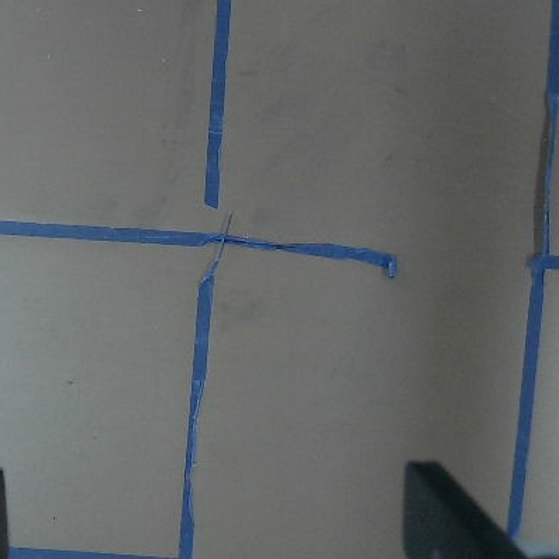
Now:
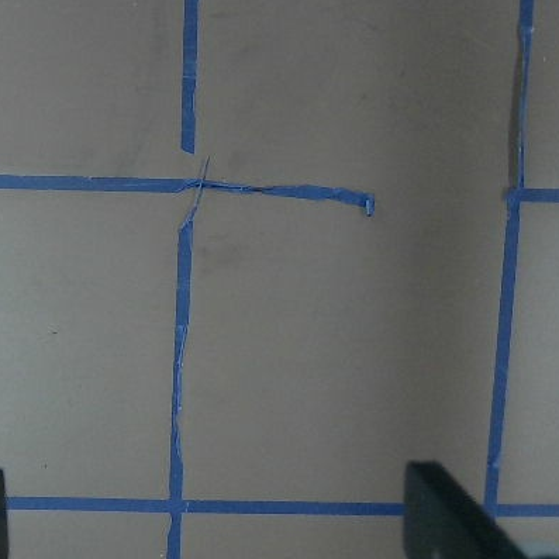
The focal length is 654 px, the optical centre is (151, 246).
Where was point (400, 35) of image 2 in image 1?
[427, 99]
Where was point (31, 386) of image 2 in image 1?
[44, 435]
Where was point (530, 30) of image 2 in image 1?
[557, 98]
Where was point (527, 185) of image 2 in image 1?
[552, 252]
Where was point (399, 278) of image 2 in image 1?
[420, 341]
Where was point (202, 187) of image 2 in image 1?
[224, 242]
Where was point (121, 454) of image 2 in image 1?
[132, 509]
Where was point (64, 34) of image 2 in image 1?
[93, 86]
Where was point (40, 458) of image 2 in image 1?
[49, 509]
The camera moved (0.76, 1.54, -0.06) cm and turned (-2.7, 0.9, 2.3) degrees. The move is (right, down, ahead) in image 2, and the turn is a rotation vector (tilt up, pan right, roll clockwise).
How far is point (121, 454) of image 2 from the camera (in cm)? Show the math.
Same point in image 1: (132, 509)
Lens distortion: small
Corrected for the turn = (132, 509) rotated by (2.7, -0.9, -2.3) degrees = (132, 475)
Shift in y = 475 - 454 = 21 px
Pixels from centre = 475 - 246 = 229 px
Depth = (focal length × move down - pixels from centre × move ahead) / shift = (654 × 1.54 - 229 × (-0.06)) / 21 = (1007.16 - (-13.74)) / 21 = 1020.9 / 21 = 48.6 cm
